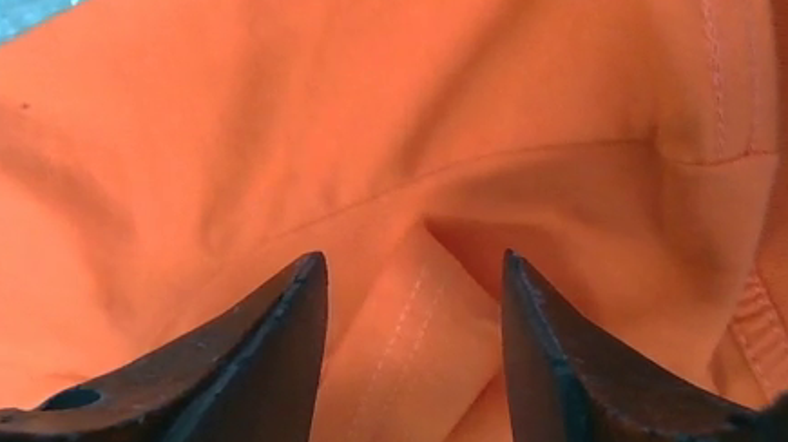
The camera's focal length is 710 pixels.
Would someone who claims the orange t-shirt at (520,31) lies right of the image centre be mistaken? Answer in JSON.
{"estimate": "no"}
Cutting the print down the middle and keeping only the right piece, would you still have most of the orange t-shirt at (520,31)? Answer in JSON.
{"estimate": "yes"}
